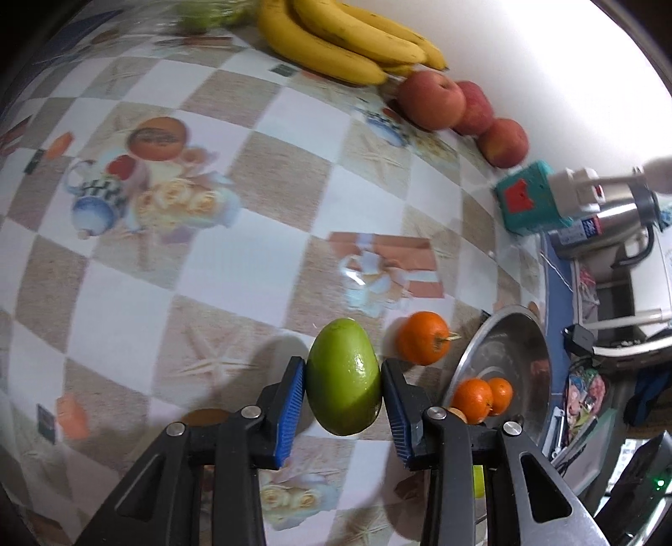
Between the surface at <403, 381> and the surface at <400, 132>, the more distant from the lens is the surface at <400, 132>.
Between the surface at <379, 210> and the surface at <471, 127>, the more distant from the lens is the surface at <471, 127>.
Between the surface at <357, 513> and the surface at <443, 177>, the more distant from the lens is the surface at <443, 177>.
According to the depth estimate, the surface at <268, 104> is 15 cm from the camera.
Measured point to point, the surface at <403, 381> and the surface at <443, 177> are 21 cm apart.
